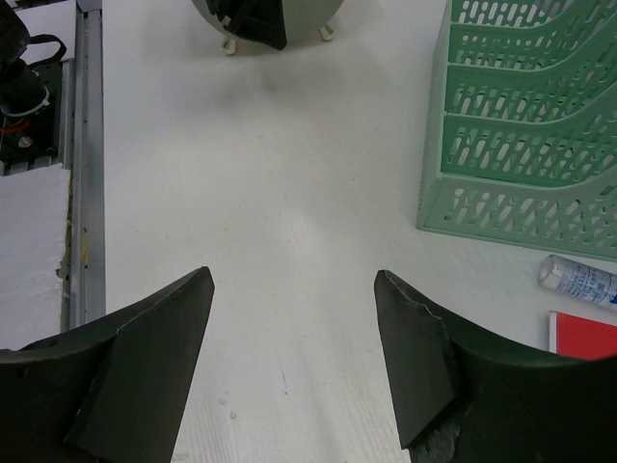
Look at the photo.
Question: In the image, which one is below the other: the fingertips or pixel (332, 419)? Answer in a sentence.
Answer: Pixel (332, 419) appears below the fingertips in the image.

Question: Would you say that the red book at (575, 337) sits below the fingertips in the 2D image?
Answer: Yes.

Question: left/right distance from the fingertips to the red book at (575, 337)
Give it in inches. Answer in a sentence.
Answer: In the left-right direction, the red book at (575, 337) is displaced from the claw by 9 inches to the right.

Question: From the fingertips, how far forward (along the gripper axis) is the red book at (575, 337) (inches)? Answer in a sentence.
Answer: Counting only the direction the gripper points, the red book at (575, 337) is ahead of the jaw tips by 2 inches.

